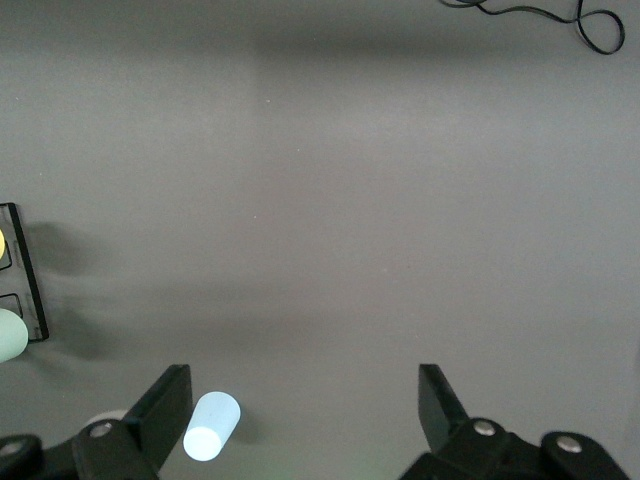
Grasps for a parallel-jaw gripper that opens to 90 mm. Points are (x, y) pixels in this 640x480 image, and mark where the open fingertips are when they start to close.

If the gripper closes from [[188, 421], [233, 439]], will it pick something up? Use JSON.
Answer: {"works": true}

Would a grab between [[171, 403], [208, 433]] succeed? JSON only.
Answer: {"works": false, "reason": "finger_hits_object"}

